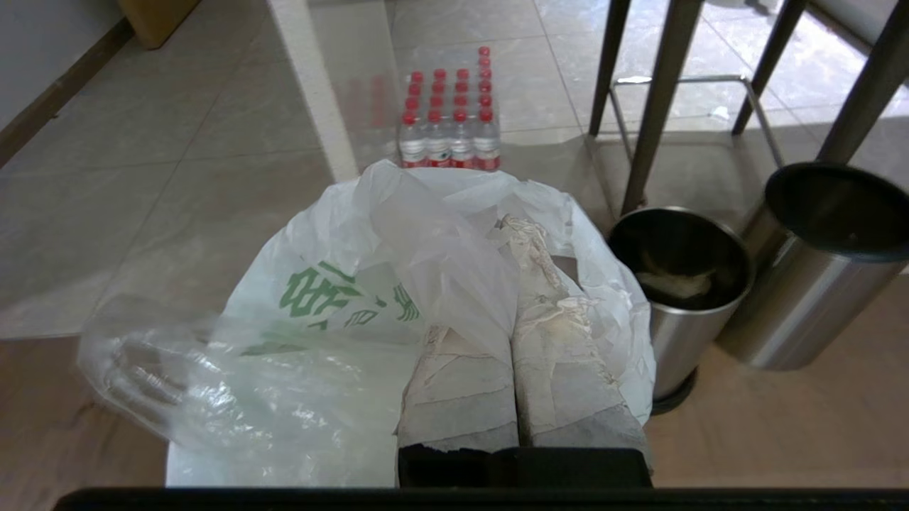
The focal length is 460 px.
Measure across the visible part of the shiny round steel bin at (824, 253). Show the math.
True span ≈ 36.1 cm
Opposite edges: (798, 368), (844, 166)
Span in pixels = √((844 - 798)² + (368 - 166)²) = 207 px
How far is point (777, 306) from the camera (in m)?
0.747
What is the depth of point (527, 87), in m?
1.532
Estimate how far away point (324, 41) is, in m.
0.601
